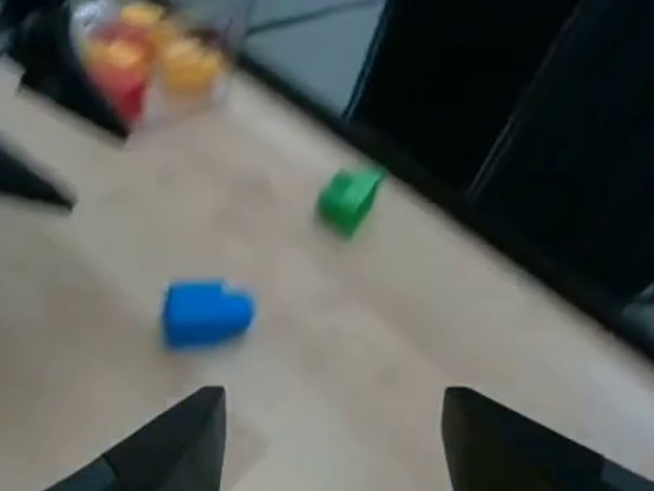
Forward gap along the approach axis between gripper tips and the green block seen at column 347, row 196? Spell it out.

thirty-nine centimetres

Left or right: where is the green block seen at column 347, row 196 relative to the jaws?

right

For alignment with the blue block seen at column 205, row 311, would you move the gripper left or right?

left

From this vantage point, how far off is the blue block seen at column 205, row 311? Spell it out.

thirty-seven centimetres

